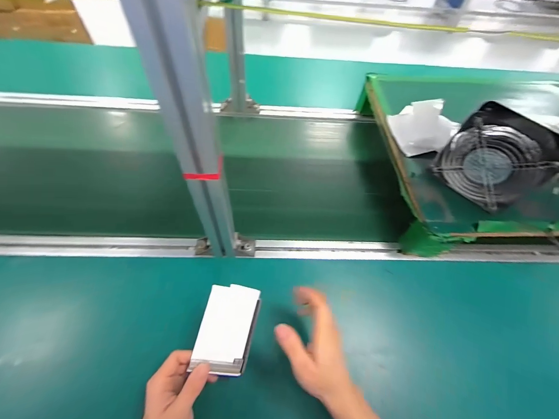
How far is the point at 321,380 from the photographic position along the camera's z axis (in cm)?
32.6

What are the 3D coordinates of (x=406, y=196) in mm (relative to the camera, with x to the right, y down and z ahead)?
(255, -26, 524)

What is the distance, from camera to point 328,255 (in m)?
0.577

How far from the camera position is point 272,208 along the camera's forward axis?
85.9cm

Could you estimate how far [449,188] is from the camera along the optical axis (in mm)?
530

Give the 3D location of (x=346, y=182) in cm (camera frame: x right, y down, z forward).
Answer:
(20.8, -8.3, 80.3)

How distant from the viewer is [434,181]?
54.1 centimetres

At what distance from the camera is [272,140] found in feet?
2.579

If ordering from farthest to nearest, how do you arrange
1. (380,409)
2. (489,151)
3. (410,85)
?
(410,85) > (380,409) > (489,151)

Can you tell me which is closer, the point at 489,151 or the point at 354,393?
the point at 354,393

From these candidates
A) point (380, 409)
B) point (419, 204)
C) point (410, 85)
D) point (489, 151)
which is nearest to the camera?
point (489, 151)

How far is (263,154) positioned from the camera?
0.800 metres

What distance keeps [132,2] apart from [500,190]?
57.3 centimetres

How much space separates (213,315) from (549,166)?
54.3cm

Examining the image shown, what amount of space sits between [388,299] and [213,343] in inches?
30.98

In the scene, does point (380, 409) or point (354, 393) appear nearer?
point (354, 393)

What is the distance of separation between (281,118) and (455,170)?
18.53 inches

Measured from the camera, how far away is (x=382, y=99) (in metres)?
1.160

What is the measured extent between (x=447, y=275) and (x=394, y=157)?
0.520m

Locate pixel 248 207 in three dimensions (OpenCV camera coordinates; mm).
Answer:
(-99, -8, 843)

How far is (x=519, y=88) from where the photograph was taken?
889 mm

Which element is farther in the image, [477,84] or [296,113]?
[477,84]

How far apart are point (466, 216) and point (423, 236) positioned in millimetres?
122
